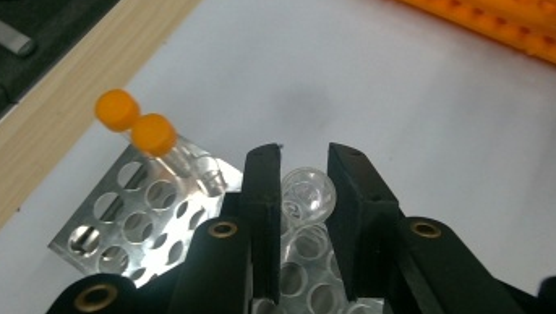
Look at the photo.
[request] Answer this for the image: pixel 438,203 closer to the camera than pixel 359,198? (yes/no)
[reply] No
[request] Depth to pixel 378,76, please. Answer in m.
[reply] Approx. 0.332 meters
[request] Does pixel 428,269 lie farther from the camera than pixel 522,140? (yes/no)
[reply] No
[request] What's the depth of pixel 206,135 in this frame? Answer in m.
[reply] Approx. 0.313 meters
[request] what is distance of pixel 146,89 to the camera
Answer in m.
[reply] Approx. 0.330 meters
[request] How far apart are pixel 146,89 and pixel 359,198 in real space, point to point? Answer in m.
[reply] Approx. 0.298 meters
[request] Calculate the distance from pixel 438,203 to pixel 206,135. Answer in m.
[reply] Approx. 0.205 meters
